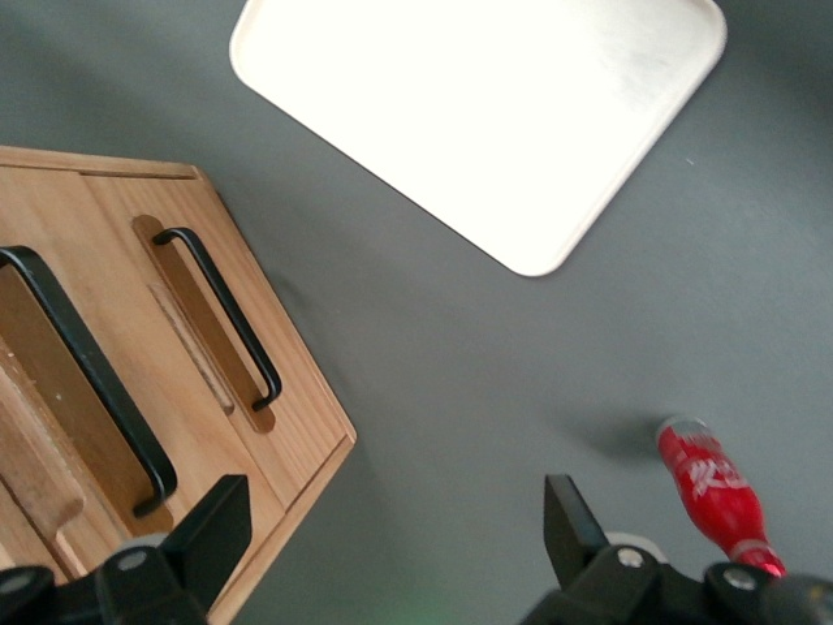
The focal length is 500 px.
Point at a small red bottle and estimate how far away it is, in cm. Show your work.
Position in the image: (713, 491)
Edges: (688, 515), (750, 484)
Span in pixels = √((750 − 688)² + (515 − 484)²) = 69 px
Physical span ≈ 5.4 cm
Depth = focal length × physical span ÷ span in pixels = 500 × 5.4 ÷ 69 = 39.1 cm
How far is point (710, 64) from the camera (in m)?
0.413
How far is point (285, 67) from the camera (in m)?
0.484
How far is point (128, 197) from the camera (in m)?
0.411
